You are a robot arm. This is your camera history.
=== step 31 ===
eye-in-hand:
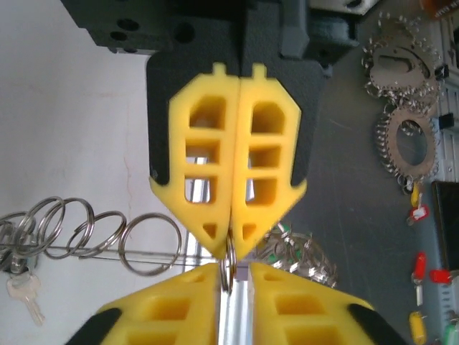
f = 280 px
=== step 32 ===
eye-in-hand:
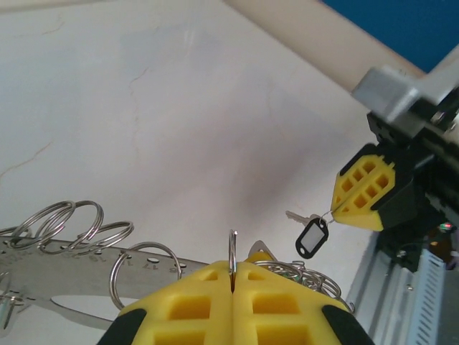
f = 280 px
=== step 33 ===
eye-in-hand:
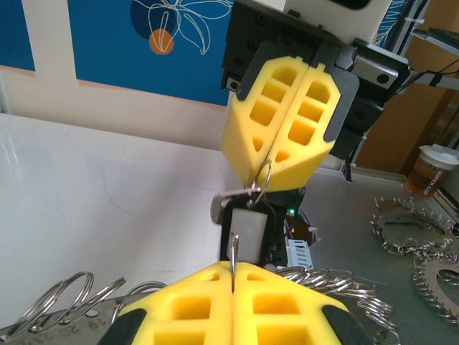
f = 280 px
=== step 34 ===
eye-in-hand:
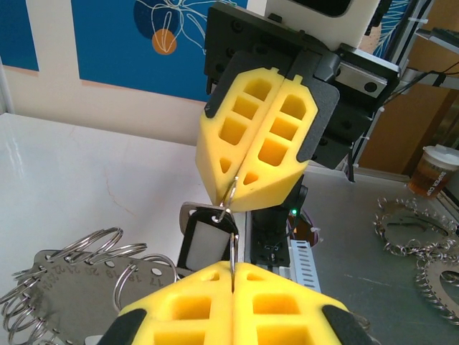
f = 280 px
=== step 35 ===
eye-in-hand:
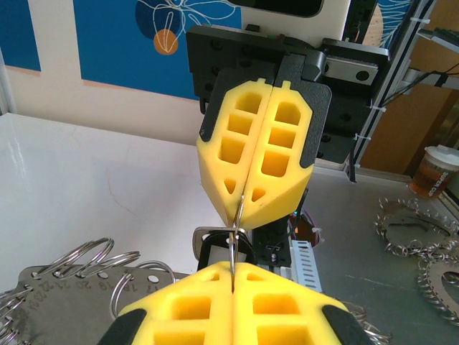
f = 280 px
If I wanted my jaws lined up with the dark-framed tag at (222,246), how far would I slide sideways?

Left 0.005 metres.

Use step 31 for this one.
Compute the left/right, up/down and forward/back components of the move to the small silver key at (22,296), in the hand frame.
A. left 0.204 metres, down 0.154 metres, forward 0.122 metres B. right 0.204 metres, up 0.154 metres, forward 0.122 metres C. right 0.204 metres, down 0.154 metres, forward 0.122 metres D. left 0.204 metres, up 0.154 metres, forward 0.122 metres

A

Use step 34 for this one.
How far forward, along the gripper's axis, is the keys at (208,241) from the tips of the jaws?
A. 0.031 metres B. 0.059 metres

A

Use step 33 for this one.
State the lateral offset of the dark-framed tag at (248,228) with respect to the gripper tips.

Right 0.006 metres.

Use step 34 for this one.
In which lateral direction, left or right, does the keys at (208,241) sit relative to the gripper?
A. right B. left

B

